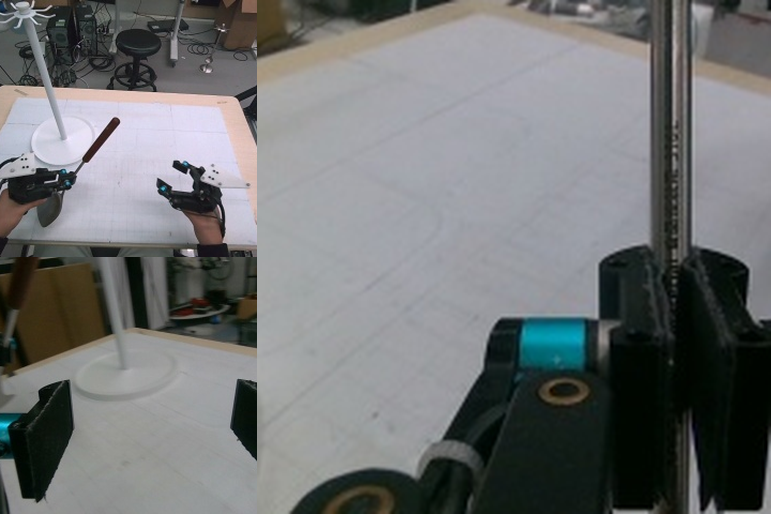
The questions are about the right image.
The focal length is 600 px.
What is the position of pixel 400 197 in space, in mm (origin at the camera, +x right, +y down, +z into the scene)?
(-66, -35, 373)

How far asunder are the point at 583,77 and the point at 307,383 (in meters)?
0.384

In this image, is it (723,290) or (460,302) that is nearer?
(723,290)

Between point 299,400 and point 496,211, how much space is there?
160 millimetres

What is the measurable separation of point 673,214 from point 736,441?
0.136 ft

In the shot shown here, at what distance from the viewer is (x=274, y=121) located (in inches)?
17.48

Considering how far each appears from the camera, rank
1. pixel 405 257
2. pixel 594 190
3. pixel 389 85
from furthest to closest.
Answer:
pixel 389 85, pixel 594 190, pixel 405 257

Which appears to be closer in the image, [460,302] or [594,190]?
[460,302]

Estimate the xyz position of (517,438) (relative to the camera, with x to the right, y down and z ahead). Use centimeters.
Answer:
(0.1, 1.9, 6.3)

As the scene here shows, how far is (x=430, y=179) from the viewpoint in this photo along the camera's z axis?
39.1 centimetres

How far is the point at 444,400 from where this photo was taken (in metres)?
0.254

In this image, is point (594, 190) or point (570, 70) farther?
point (570, 70)

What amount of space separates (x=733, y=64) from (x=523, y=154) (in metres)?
2.266

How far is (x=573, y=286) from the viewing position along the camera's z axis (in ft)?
1.026

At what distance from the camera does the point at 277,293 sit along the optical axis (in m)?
0.305

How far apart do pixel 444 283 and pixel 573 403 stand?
24.7 cm

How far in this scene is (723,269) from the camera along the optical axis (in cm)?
9.5

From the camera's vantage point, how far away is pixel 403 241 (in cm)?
33.9

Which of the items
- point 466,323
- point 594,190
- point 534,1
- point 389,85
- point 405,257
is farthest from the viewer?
point 534,1

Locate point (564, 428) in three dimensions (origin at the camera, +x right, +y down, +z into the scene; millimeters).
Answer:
(6, 19, 65)

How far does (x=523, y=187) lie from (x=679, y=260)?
0.291 metres

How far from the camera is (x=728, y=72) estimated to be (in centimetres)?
59.7

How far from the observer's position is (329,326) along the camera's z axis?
0.287 metres
